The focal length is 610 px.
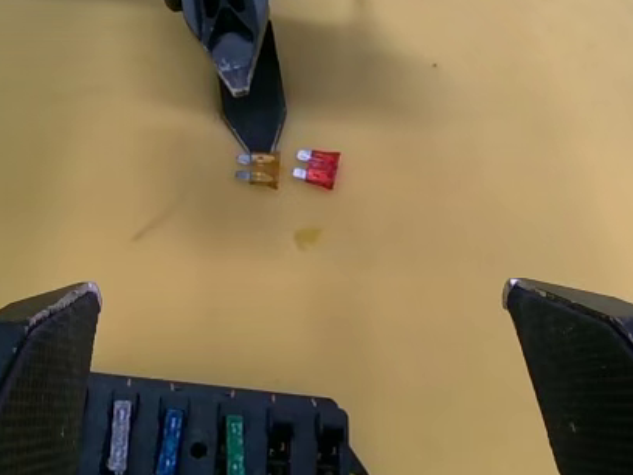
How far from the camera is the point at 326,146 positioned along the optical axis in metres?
0.267

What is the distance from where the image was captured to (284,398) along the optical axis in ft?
0.616

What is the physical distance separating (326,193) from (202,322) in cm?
7.7

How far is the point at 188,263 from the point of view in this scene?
0.228 meters

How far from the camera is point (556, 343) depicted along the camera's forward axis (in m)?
0.093

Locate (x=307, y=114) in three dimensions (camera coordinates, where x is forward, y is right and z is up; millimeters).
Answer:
(273, -4, 55)

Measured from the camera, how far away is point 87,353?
95 mm

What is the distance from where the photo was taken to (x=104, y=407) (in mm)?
169

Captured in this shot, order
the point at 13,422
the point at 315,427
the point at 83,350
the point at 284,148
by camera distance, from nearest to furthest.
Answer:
the point at 13,422 < the point at 83,350 < the point at 315,427 < the point at 284,148

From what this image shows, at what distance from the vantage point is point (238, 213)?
0.242m

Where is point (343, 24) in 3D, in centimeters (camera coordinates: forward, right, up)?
(30.5, 1.3, 10.6)

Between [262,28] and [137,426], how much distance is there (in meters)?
0.148

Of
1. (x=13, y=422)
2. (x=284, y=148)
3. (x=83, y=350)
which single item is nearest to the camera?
(x=13, y=422)

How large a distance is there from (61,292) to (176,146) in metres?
0.169

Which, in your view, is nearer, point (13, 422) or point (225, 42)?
point (13, 422)

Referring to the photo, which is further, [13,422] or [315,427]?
[315,427]

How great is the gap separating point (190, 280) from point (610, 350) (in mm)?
168

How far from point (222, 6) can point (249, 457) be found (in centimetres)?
15.6

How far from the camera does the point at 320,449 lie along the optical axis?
18.0 cm

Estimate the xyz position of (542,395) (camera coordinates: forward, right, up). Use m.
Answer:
(0.098, 0.035, -0.025)

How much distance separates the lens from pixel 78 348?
0.090 m

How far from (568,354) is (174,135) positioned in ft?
0.657
